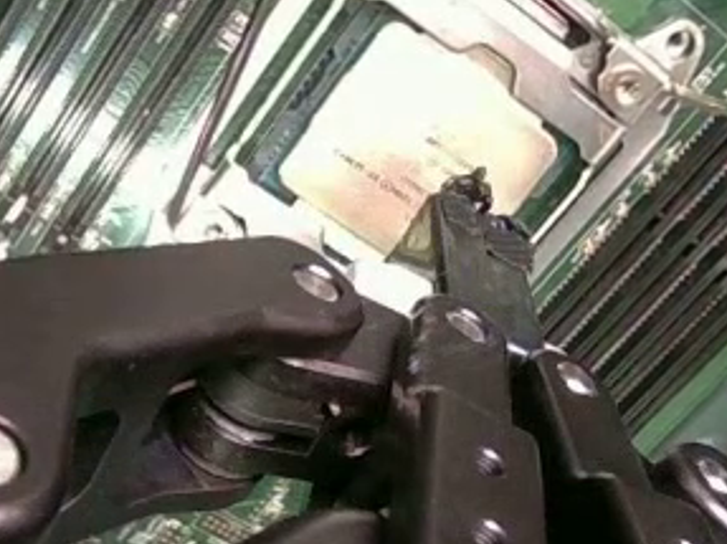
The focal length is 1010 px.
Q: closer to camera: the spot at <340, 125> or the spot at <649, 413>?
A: For the spot at <340, 125> versus the spot at <649, 413>, closer to the camera is the spot at <340, 125>.
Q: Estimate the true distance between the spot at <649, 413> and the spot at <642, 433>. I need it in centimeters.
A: Taking depth into account, the spot at <649, 413> and the spot at <642, 433> are 0.5 centimeters apart.
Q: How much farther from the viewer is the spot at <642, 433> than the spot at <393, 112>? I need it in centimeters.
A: The front-to-back separation from the spot at <393, 112> back to the spot at <642, 433> is 4.0 centimeters.
